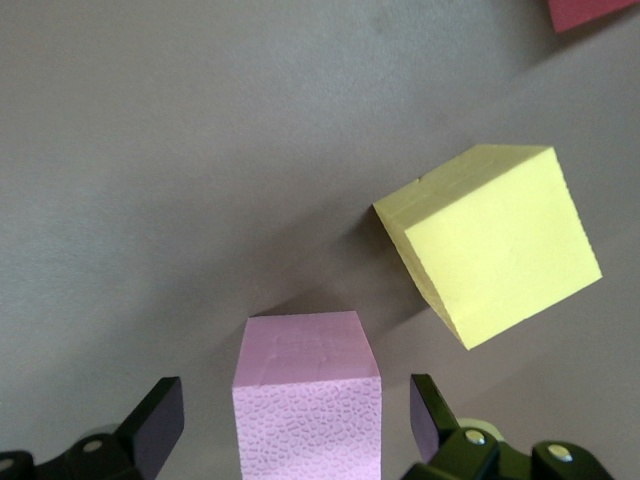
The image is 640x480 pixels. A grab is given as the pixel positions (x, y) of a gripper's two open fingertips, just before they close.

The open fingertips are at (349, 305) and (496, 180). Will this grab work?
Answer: No

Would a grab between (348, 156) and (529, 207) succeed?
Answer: No

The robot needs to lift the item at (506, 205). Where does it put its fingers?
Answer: [[365, 242], [541, 144]]

